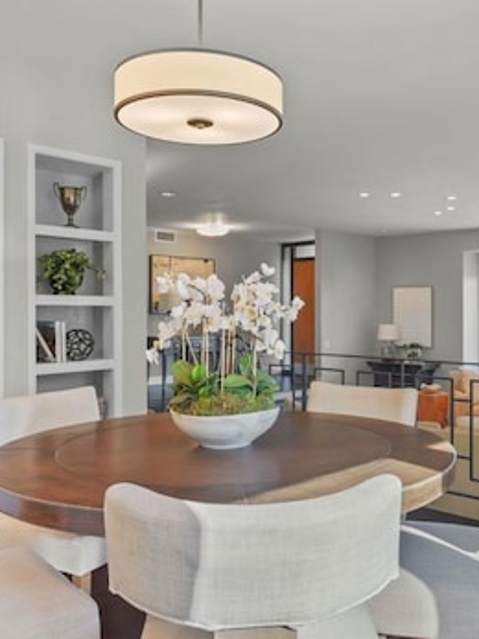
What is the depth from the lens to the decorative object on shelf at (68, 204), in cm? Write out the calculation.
Edges: (70, 184), (70, 226)
Actual span across the view ≈ 24.8 cm
Apparent span = 226 - 184 = 42 px
Focal length ≈ 610 px
Depth = focal length · actual span / apparent span = 610 · 24.8 / 42 = 360.2 cm
